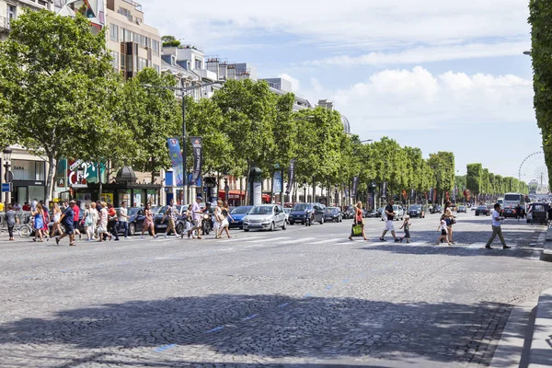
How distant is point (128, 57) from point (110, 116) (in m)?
26.9

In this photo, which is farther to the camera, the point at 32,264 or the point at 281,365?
the point at 32,264

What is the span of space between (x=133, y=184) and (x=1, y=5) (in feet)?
60.0

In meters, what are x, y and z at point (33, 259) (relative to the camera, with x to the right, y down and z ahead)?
(-6.68, 2.09, 20.23)

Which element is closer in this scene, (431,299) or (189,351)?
(189,351)

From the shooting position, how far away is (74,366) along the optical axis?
698 cm

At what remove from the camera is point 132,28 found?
76.5m

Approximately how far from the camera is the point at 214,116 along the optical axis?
62.6m

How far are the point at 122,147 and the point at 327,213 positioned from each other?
21563 mm

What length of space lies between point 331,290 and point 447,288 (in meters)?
2.31

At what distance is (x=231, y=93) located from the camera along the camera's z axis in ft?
215

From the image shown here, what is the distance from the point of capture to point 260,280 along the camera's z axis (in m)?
15.0

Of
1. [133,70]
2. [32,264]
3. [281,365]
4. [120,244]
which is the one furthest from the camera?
[133,70]

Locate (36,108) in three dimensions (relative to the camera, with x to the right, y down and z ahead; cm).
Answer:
(-1371, -434, 4200)

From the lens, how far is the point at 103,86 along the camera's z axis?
44625 millimetres

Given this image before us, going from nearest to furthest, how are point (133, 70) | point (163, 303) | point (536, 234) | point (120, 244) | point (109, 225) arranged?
point (163, 303), point (120, 244), point (109, 225), point (536, 234), point (133, 70)

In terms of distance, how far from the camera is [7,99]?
4288 centimetres

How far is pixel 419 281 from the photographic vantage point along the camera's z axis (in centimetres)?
1502

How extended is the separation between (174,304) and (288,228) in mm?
35755

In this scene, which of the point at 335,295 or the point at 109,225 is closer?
the point at 335,295

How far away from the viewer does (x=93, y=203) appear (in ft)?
107

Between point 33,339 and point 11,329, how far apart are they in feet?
2.27

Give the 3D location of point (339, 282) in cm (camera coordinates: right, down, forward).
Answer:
(126, 198, 1466)
